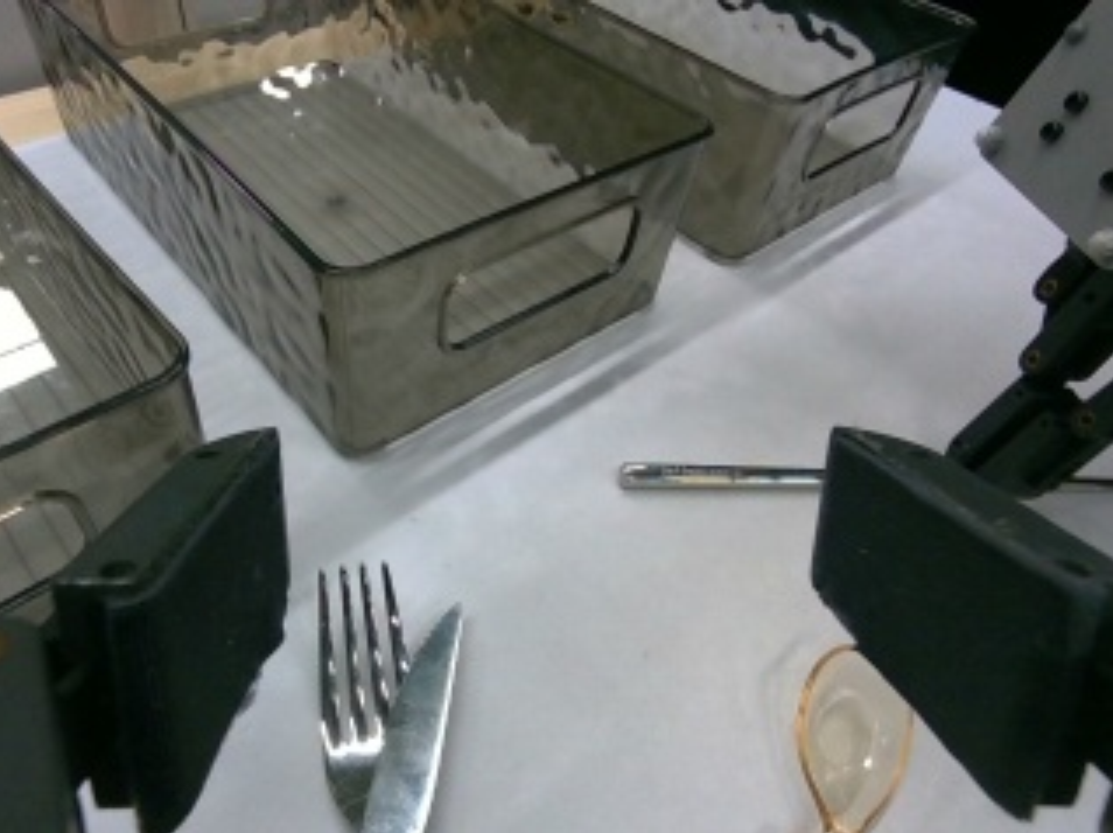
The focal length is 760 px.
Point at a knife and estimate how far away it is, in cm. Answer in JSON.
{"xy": [421, 736], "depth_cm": 18.5}
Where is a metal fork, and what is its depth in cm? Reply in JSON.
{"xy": [355, 673], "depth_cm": 19.5}
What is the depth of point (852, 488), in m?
0.090
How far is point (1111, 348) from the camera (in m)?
0.224
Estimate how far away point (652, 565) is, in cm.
22.9
